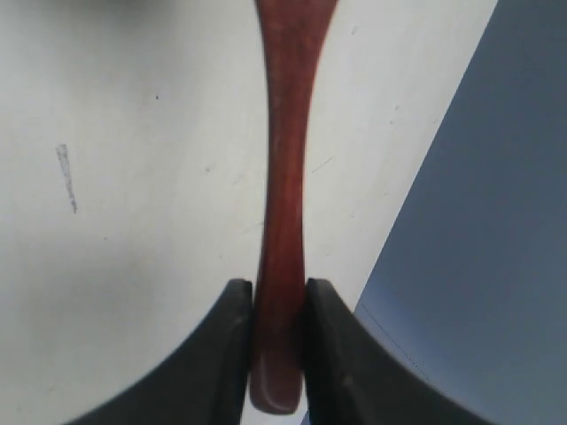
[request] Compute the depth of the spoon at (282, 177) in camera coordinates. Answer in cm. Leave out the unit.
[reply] 10.2
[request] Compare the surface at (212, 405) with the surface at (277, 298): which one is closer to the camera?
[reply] surface at (212, 405)
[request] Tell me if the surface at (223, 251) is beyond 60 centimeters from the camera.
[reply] No.
